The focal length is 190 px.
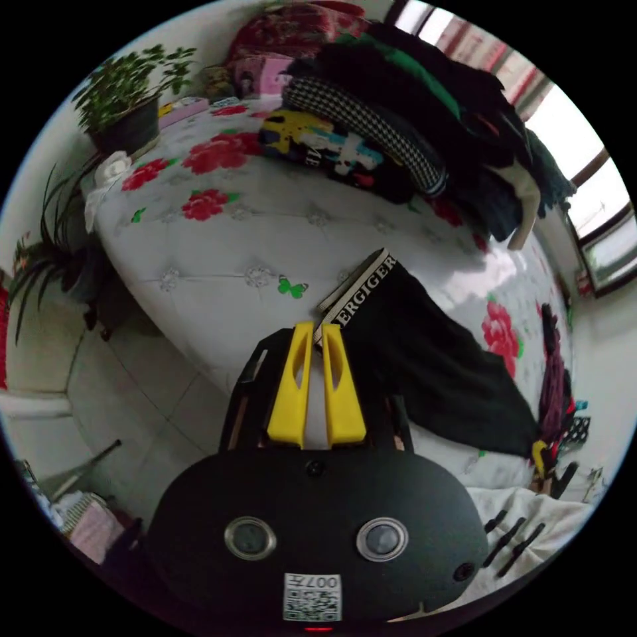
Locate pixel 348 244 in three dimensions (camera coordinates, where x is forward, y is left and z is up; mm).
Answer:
(305, -50, 136)

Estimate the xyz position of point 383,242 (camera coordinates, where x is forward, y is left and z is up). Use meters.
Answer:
(0.325, -0.120, 0.153)

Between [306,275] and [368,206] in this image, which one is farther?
[368,206]

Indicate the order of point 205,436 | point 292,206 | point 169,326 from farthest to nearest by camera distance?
point 205,436
point 292,206
point 169,326

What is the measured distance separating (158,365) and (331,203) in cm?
136.7

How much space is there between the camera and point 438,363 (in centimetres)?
26.2

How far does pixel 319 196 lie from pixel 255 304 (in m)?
0.25

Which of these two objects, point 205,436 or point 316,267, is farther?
point 205,436

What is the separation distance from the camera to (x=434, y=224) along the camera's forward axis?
1.266ft

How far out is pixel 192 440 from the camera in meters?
0.89

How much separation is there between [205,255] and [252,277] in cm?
8.7

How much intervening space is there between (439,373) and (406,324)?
101 mm

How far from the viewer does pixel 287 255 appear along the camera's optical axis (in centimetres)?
27.4

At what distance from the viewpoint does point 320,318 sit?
0.26 m

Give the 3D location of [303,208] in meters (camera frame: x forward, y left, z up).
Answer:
(0.306, 0.030, 0.211)

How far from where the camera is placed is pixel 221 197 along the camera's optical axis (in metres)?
0.28

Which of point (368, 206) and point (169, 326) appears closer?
point (169, 326)

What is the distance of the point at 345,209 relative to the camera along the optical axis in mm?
326

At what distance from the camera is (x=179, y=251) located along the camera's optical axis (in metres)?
0.23

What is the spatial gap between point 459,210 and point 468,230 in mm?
90

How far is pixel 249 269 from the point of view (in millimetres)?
253

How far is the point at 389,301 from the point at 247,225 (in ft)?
0.85

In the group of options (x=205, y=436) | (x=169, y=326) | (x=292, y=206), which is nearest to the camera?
(x=169, y=326)
